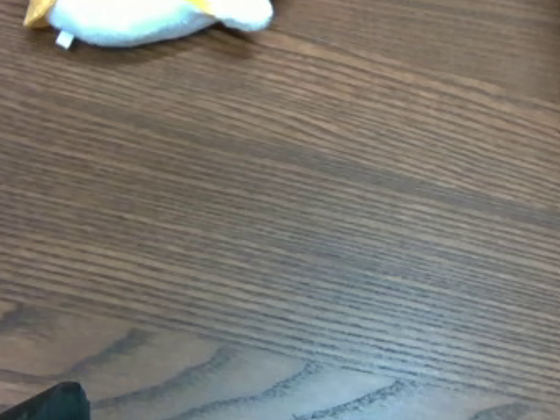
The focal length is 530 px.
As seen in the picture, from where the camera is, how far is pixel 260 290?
0.644ft

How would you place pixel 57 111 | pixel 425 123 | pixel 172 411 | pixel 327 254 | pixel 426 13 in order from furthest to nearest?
pixel 426 13, pixel 425 123, pixel 57 111, pixel 327 254, pixel 172 411

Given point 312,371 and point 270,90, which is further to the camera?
point 270,90

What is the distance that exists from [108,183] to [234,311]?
0.070m

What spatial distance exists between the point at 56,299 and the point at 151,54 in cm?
11.9

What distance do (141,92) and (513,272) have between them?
17.6 cm

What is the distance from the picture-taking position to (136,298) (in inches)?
7.49

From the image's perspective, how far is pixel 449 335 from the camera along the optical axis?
7.63 inches

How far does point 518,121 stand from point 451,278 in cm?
10.2

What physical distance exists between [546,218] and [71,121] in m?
0.207

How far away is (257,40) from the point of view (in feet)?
0.863

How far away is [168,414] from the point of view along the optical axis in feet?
0.564

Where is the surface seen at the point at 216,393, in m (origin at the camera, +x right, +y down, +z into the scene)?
(-0.020, 0.060, 0.176)

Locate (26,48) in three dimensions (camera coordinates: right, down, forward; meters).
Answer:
(-0.106, -0.069, 0.243)

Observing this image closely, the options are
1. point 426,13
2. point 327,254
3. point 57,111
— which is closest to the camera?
point 327,254

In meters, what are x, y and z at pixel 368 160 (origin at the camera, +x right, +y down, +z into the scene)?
(0.040, -0.022, 0.233)

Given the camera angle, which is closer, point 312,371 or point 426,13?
point 312,371

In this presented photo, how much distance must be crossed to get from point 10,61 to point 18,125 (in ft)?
0.113

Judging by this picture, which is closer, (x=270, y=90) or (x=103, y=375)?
(x=103, y=375)

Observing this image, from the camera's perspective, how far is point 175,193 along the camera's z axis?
0.214 metres

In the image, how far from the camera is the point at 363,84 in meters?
0.256

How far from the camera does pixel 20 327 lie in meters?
0.182

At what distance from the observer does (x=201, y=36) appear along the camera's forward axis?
0.852 feet
